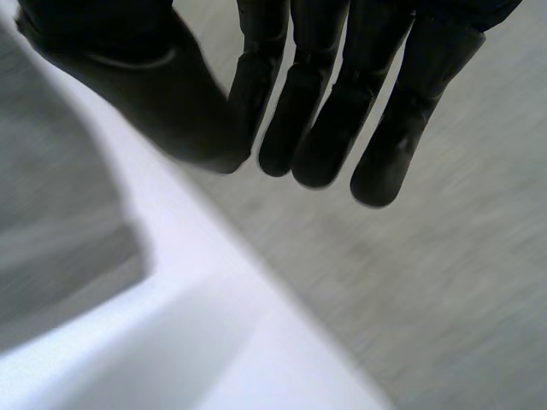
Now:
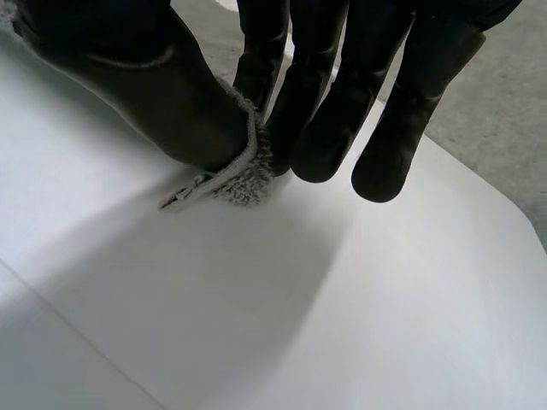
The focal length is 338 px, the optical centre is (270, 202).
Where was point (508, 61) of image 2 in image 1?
[373, 300]
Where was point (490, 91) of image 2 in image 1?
[360, 319]
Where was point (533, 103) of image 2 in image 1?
[391, 338]
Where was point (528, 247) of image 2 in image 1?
out of view
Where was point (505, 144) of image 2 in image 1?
[371, 365]
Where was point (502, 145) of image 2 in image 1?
[369, 365]
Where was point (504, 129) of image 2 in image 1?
[370, 352]
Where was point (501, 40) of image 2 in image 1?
[368, 283]
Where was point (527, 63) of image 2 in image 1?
[386, 306]
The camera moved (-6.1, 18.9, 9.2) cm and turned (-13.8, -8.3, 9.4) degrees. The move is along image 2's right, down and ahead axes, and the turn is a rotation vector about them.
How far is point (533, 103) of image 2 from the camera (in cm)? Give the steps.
In image 1: (391, 338)
Lens distortion: small
Corrected for the turn = (391, 338) rotated by (13.8, 8.3, -9.4) degrees = (455, 231)
Shift in y = 231 − 103 = 128 px
Pixels from centre = 231 − 202 = 29 px
Depth = (focal length × move down − pixels from centre × move ahead) ÷ shift = (338 × 18.9 − 29 × 9.2) ÷ 128 = (6388.2 − 266.8) ÷ 128 = 6121.4 ÷ 128 = 47.8 cm
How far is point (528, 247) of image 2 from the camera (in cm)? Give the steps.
In image 1: out of view, so can't triangulate
Depth ≈ 40.4 cm
